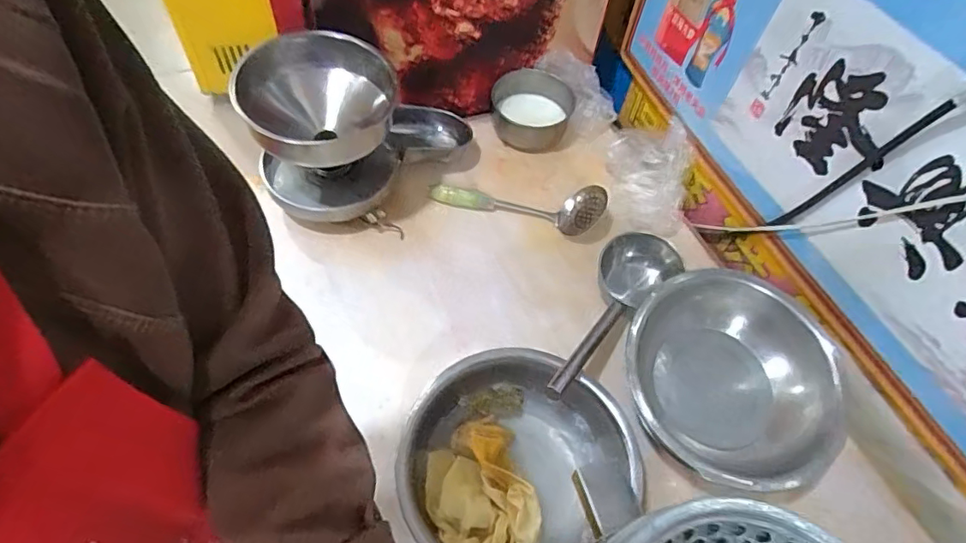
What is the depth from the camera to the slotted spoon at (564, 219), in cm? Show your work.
Opposite edges: (429, 196), (609, 197)
Physical size across the line of sight ≈ 34.1 cm
Apparent size = √((609 - 429)² + (197 - 196)²) = 180 px
Focal length ≈ 560 px
Depth = focal length · physical size / apparent size = 560 · 34.1 / 180 = 106.1 cm
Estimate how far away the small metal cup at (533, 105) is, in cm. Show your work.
Opposite edges: (533, 68), (533, 153)
Physical size across the line of sight ≈ 17.9 cm
Apparent size = 153 - 68 = 85 px
Depth = focal length · physical size / apparent size = 560 · 17.9 / 85 = 117.9 cm
